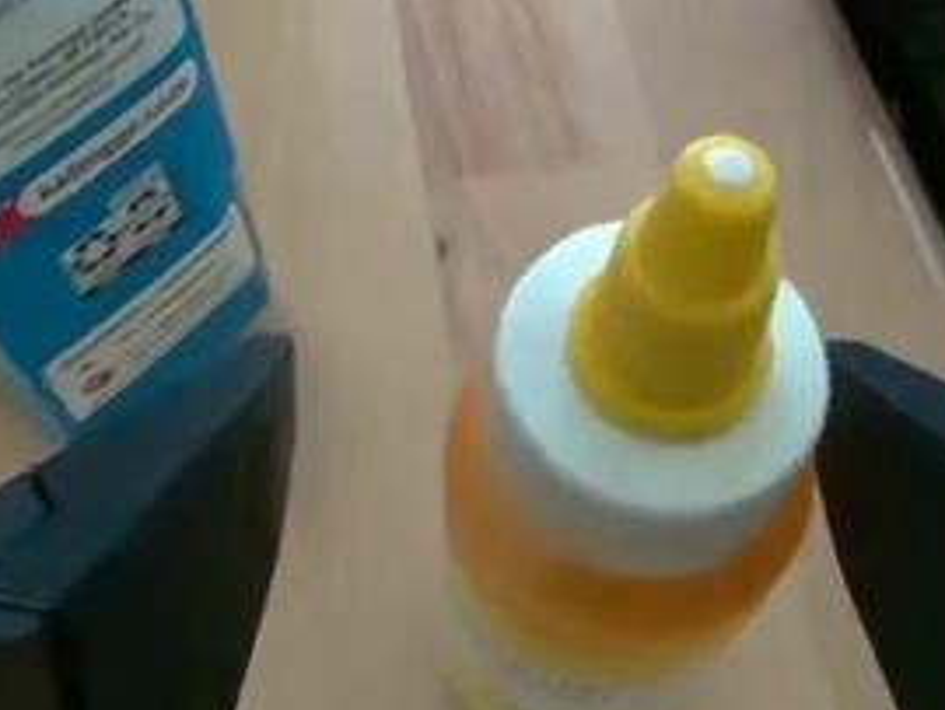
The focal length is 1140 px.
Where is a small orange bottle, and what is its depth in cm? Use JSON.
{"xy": [638, 417], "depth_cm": 8.3}
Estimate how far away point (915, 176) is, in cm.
22.3
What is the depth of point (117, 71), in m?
0.128
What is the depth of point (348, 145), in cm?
22.4
